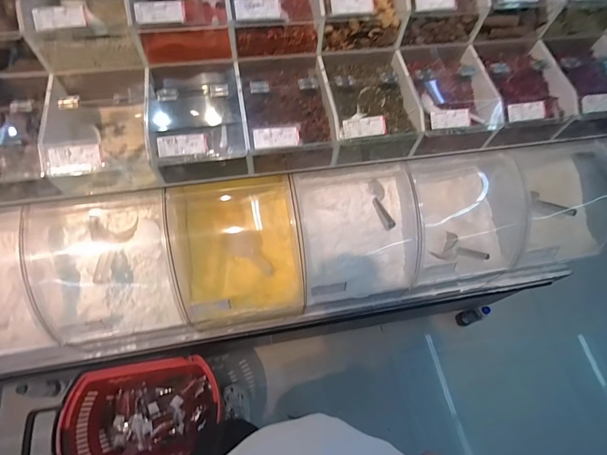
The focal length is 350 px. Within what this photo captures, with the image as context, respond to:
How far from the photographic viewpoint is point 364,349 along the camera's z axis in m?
1.773

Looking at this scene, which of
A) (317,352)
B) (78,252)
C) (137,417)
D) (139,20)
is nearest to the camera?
(139,20)

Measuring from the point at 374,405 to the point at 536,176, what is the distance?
4.130 feet

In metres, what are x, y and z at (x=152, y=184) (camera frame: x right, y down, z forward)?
(-0.347, -0.099, 0.801)

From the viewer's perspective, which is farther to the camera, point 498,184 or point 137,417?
point 137,417

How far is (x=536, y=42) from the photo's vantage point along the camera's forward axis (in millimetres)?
918

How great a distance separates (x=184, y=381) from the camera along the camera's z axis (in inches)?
50.65

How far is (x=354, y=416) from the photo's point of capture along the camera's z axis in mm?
1682

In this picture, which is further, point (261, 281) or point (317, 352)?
point (317, 352)

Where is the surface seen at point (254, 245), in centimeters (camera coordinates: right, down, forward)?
(-14.4, 5.1, 101.1)

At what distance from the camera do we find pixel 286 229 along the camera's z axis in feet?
3.326

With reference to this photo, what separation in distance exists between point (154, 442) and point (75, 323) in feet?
2.079

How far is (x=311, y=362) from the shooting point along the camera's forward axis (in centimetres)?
167.9

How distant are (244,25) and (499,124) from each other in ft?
2.029

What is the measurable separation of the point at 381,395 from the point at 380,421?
0.112 meters

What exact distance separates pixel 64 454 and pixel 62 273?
601mm

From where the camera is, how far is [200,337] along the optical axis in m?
1.010

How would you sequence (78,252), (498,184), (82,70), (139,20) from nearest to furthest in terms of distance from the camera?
(139,20) < (82,70) < (78,252) < (498,184)

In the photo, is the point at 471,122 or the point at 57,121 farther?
the point at 471,122

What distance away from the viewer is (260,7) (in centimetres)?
72.1

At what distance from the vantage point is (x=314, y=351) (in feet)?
5.486

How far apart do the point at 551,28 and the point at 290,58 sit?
2.247 feet

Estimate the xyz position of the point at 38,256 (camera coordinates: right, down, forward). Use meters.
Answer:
(-0.619, 0.069, 0.810)
